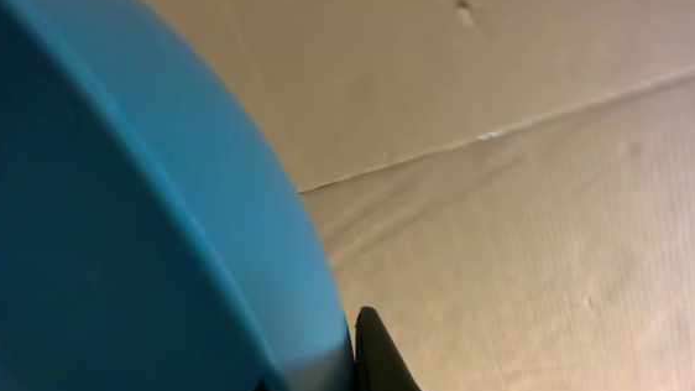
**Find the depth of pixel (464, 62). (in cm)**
35.0

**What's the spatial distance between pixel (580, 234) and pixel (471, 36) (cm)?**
21.8

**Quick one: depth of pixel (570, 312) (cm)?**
42.9

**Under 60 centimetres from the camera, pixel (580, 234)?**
Yes.

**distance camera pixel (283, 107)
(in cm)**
39.6

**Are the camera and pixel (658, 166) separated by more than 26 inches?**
No.

